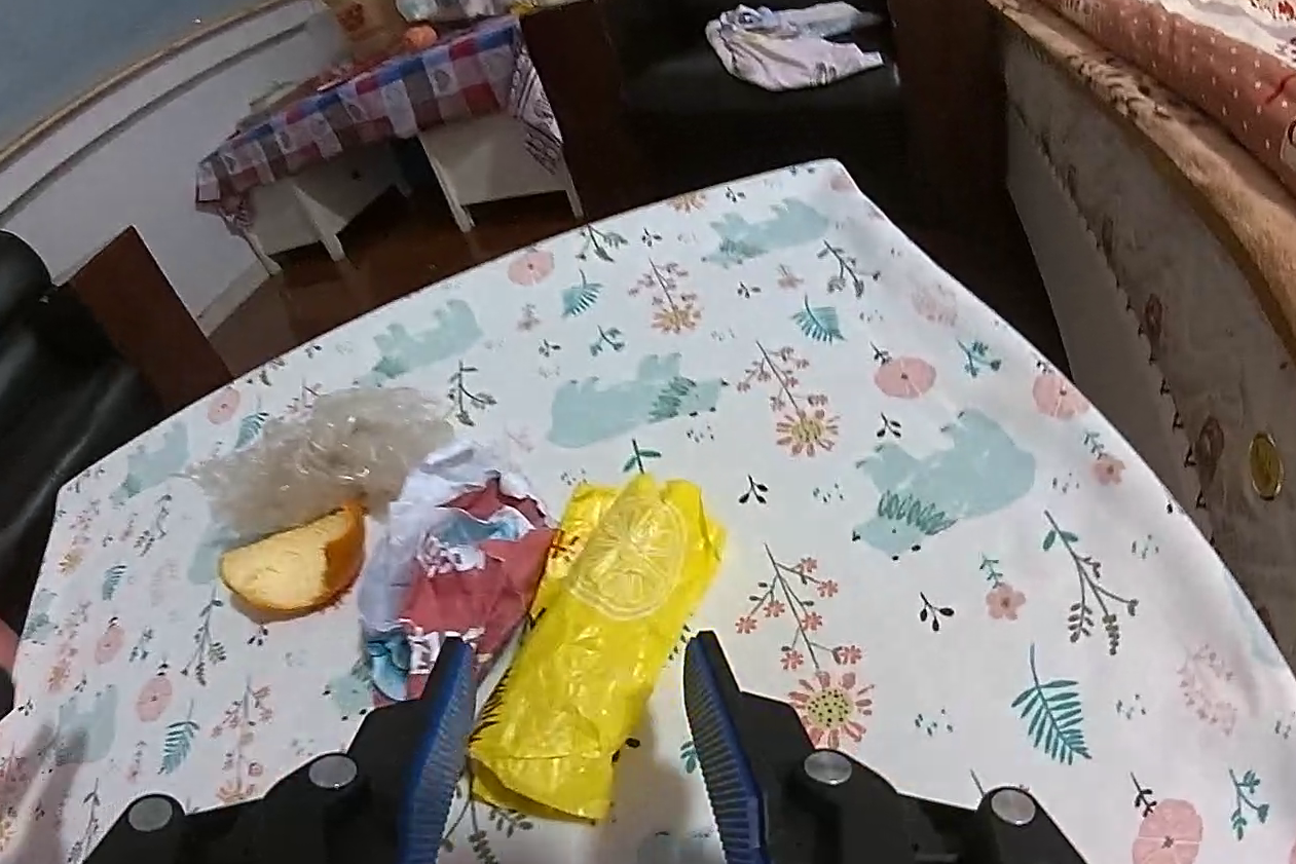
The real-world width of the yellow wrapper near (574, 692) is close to 3.2 cm.
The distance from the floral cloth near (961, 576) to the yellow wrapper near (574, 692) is 10.5 cm.
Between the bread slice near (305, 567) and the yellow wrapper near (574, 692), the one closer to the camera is the yellow wrapper.
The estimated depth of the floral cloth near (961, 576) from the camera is 14.5 cm.
